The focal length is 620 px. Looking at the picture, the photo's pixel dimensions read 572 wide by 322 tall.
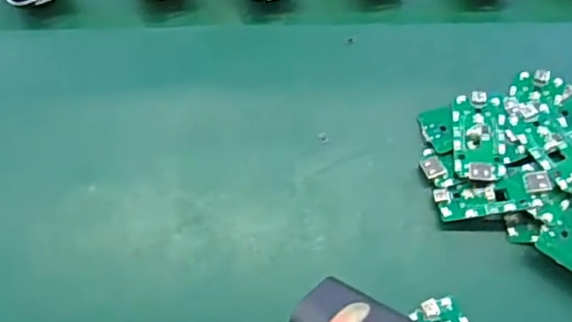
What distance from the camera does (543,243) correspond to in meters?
0.342

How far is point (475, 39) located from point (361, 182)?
148mm

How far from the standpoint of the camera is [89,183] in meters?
0.364

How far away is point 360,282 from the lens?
0.346 meters

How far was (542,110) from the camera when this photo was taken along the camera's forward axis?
0.375 m

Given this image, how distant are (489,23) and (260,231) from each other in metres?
0.237

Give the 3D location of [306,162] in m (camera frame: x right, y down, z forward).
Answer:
(0.013, 0.001, 0.370)

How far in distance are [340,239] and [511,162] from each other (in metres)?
0.112

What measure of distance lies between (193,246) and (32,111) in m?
0.142

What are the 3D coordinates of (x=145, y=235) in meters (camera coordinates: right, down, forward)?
(-0.078, 0.041, 0.348)

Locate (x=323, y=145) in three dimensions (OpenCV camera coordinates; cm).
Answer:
(2.3, -1.0, 37.7)

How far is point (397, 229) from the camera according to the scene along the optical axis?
1.173 ft

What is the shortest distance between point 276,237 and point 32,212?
0.451ft

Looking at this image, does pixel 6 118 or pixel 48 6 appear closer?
pixel 6 118

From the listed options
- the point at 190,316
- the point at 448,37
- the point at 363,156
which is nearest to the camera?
the point at 190,316

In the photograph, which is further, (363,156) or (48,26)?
(48,26)

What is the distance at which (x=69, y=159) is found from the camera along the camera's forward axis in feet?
1.227

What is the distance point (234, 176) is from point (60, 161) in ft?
0.343

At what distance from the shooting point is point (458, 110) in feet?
1.259

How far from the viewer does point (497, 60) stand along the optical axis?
417 millimetres

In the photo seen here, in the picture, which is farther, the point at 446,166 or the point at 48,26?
the point at 48,26

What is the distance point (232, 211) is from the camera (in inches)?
13.96

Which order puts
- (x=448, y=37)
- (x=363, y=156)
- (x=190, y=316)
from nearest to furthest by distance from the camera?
1. (x=190, y=316)
2. (x=363, y=156)
3. (x=448, y=37)
